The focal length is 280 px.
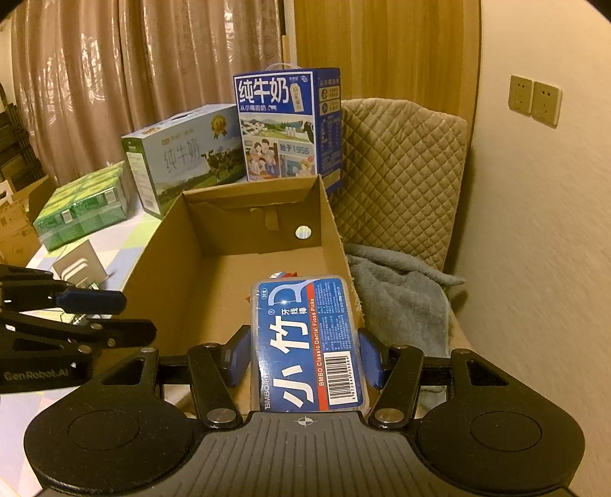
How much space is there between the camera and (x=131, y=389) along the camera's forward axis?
0.194 ft

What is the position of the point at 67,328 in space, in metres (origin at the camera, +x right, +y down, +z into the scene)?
(-0.118, 0.031, 0.102)

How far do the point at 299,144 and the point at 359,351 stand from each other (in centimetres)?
50.4

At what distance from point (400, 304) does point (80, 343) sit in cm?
65.3

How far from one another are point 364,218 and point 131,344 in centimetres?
67.0

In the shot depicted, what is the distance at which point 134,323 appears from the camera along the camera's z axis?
5.80 inches

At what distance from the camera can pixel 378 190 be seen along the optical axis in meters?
0.697

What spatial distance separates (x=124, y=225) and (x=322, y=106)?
0.522m

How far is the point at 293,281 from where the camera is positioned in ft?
0.477

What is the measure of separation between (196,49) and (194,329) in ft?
4.626

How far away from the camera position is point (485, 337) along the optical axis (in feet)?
2.332

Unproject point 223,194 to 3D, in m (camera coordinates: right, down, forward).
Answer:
(-0.119, -0.102, 0.397)

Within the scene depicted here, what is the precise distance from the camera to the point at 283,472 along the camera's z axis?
4.1 centimetres

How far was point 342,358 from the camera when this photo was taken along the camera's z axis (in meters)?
0.118

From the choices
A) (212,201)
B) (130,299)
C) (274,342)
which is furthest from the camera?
(212,201)

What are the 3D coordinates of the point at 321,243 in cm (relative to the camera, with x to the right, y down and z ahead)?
(2.6, -3.4, 46.7)

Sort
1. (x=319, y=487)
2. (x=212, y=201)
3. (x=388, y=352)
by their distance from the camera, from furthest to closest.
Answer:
(x=212, y=201) → (x=388, y=352) → (x=319, y=487)

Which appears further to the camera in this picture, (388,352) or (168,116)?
(168,116)

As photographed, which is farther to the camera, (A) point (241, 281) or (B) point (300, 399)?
(A) point (241, 281)

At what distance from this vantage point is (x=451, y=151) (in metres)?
0.629

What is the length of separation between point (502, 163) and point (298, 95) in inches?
20.85

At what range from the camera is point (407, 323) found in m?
0.638

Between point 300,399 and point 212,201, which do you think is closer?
point 300,399
